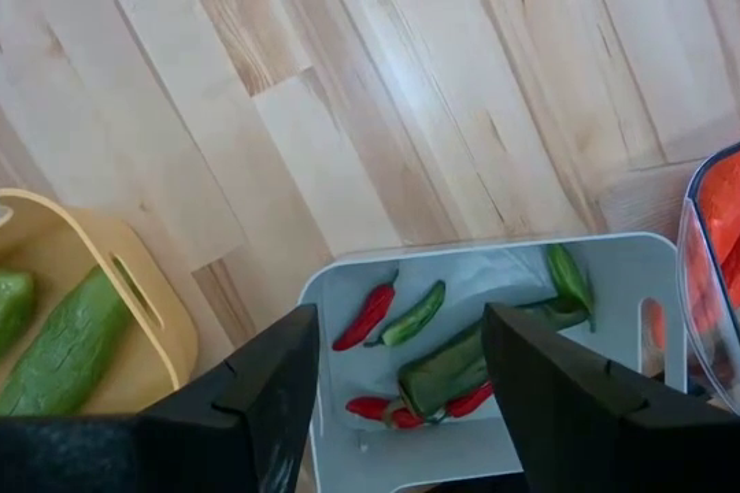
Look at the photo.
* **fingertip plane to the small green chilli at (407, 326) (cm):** 15.7
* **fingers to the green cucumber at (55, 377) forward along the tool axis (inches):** 4.6
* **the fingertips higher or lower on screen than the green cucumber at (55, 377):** higher
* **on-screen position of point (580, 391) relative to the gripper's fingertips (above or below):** below
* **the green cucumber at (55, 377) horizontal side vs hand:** left
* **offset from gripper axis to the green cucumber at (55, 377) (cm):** 18.8 left; 10.5 down
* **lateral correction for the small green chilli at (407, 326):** right
